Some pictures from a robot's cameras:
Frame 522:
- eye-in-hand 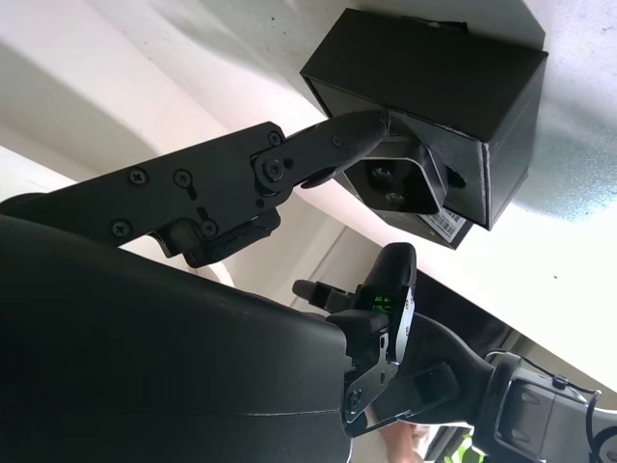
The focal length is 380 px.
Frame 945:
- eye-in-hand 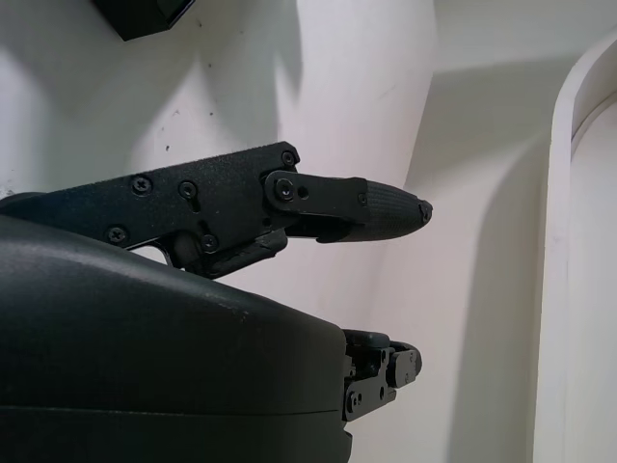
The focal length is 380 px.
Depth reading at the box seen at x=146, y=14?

Around 188 millimeters.

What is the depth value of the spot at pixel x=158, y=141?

Around 240 millimeters.

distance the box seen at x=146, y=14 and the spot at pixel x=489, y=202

Around 1057 millimeters.

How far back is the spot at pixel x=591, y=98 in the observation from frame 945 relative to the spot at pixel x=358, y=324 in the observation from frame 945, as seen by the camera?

Around 284 millimeters.

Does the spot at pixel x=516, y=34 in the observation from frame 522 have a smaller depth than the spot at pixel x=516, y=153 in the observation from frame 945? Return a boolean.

True

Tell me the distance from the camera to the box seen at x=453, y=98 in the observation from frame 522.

Around 132 millimeters.

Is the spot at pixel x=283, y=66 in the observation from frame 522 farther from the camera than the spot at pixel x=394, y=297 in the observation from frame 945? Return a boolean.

False

